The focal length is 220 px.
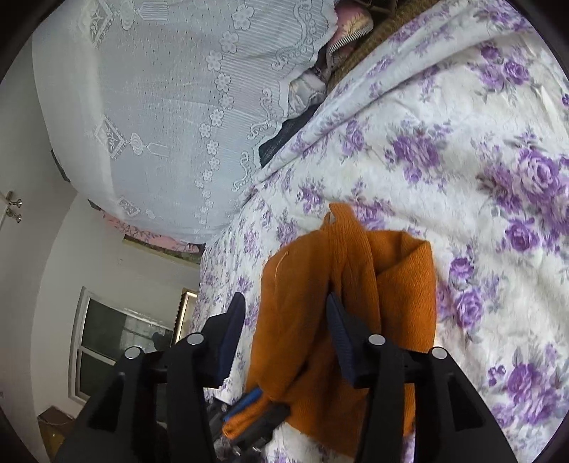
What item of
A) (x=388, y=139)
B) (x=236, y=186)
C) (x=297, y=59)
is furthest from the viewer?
(x=236, y=186)

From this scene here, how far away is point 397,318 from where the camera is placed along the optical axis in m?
0.110

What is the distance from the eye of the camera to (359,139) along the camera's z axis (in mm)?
180

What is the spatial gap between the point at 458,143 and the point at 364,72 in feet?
0.490

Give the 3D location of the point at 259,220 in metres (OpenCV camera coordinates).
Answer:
(-0.057, -0.046, 0.458)

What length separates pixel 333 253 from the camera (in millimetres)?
152

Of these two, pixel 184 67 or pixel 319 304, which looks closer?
pixel 319 304

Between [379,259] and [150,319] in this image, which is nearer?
[379,259]

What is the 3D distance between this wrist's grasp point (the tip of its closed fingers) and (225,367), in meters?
0.061

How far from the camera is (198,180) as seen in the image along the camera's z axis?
26.72 inches

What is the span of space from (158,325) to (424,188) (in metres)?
2.035

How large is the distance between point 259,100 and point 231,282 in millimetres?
431

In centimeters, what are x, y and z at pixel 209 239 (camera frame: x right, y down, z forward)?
(-40.5, -1.3, 111.4)

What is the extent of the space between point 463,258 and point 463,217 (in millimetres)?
25

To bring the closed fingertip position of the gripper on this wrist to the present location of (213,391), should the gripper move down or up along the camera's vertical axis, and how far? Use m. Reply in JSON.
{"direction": "down", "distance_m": 0.318}

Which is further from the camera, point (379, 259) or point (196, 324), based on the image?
point (196, 324)

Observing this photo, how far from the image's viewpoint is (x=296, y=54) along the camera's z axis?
0.265 meters

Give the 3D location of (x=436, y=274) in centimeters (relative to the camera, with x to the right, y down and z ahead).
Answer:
(9.3, 2.0, 11.2)

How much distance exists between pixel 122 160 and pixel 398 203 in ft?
2.824

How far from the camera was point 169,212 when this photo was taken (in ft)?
2.891

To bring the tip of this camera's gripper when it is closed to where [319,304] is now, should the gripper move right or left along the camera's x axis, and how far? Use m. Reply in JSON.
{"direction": "right", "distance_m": 0.021}

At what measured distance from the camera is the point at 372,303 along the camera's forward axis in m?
0.122

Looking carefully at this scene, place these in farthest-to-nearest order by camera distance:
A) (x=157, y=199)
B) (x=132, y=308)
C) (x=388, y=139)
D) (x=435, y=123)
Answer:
1. (x=132, y=308)
2. (x=157, y=199)
3. (x=388, y=139)
4. (x=435, y=123)

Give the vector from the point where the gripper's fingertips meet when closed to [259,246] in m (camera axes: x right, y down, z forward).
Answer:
(-0.054, -0.028, 0.307)

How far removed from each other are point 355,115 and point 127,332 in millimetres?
2216

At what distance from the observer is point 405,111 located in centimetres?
12.3

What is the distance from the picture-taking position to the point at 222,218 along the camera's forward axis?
34.74 inches
